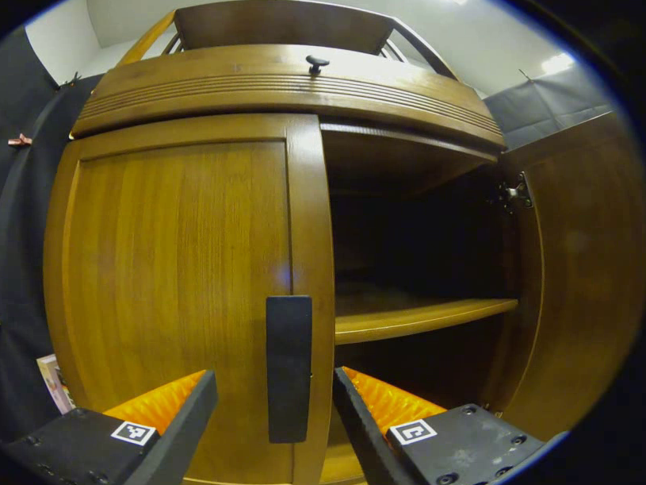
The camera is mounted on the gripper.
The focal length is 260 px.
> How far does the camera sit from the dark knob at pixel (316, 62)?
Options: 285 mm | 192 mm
192 mm
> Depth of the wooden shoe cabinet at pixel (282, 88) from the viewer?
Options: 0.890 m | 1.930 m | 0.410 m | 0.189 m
0.189 m
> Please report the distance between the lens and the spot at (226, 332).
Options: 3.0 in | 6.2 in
6.2 in
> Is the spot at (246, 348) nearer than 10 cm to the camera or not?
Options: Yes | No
No
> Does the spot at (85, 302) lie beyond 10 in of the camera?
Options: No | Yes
No
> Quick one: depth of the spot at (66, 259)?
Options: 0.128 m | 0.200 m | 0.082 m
0.128 m
